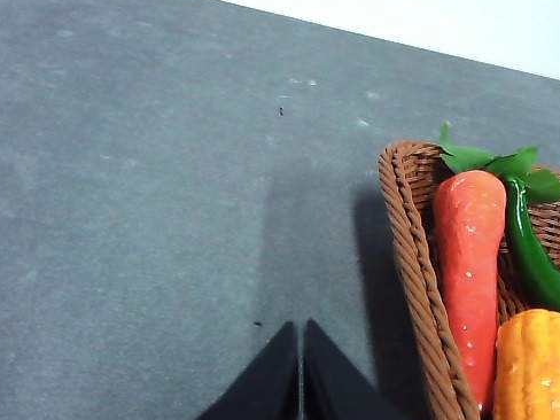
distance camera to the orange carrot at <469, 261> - 269 mm.
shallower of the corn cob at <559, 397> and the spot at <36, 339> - The corn cob at <559, 397>.
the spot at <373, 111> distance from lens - 519 mm.
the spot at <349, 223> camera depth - 359 mm.
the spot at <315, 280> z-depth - 307 mm.
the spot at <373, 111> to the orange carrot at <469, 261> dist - 280 mm.
